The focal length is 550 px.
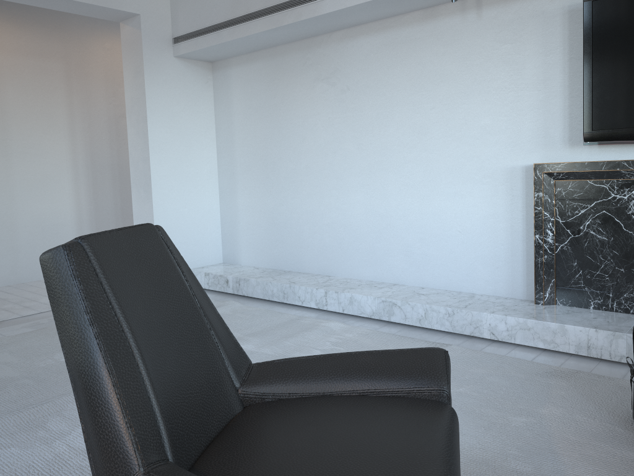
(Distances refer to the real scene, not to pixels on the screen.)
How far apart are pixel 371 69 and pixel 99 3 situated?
6.63 feet

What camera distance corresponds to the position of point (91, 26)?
5544mm

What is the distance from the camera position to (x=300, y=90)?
4077 millimetres

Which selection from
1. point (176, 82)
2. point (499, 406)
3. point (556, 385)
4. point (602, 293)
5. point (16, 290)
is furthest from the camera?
point (16, 290)

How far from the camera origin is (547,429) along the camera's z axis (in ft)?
6.24

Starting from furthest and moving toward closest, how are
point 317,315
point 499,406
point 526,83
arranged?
1. point 317,315
2. point 526,83
3. point 499,406

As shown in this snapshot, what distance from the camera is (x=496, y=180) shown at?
3161mm

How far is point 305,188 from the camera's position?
4131mm

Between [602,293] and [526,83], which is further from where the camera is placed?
[526,83]

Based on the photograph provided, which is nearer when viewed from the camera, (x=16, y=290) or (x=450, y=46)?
(x=450, y=46)

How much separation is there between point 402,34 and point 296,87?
3.15ft

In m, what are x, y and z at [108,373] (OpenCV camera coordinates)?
(-0.37, 0.28, 0.99)

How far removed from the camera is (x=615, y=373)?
93.9 inches

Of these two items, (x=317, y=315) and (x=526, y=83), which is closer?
(x=526, y=83)

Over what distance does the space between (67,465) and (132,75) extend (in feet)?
10.7

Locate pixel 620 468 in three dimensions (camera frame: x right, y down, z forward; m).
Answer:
(0.92, 0.76, 1.65)

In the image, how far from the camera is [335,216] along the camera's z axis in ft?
13.0

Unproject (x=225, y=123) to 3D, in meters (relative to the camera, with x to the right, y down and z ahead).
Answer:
(-0.78, -0.79, 4.67)

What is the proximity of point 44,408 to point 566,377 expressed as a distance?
217 centimetres

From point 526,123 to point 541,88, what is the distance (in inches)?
7.8

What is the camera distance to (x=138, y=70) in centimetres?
428

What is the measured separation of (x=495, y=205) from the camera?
10.4 feet

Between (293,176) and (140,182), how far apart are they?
1.24 metres
